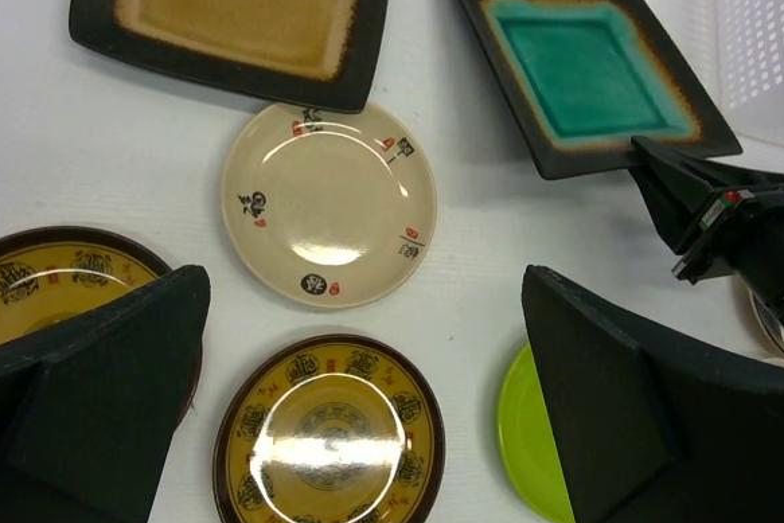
<question>How should I move, left or right, to get my gripper in line with the brown-gold round plate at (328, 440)?
(a) left
(b) right</question>
<answer>(a) left</answer>
<question>How far away along the pointing direction is the brown-gold round plate from the gripper fingertips?</question>
<answer>0.022 m</answer>
